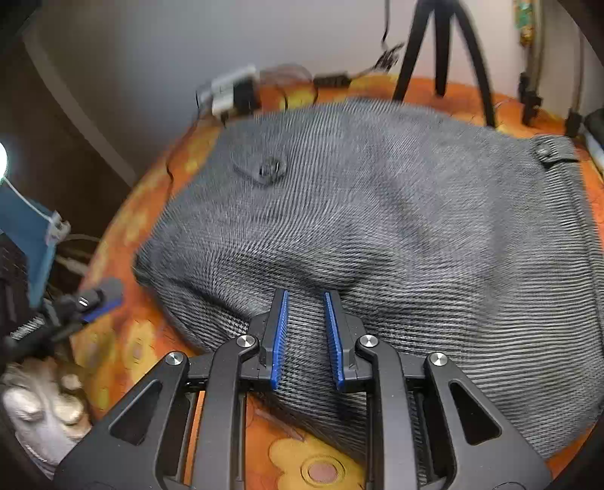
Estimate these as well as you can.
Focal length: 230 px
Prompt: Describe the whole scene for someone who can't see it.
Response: A black gripper with blue-lined fingers reaches toward a grey, finely patterned piece of cloth with buttons, spread on an orange floral surface. Behind the cloth are cables, a white plug-like item and the black legs of a stand, with a pale wall beyond. Part of another dark gripper-like device shows at the left edge.

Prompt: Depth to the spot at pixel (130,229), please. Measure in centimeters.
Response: 31.7 cm

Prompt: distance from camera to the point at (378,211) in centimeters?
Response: 12.9 cm

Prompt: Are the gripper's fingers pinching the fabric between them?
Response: No, they are open.

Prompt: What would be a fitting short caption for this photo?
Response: Gripper poised over grey fabric

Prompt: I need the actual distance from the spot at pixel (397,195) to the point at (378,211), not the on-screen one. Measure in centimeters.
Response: 1.8 cm

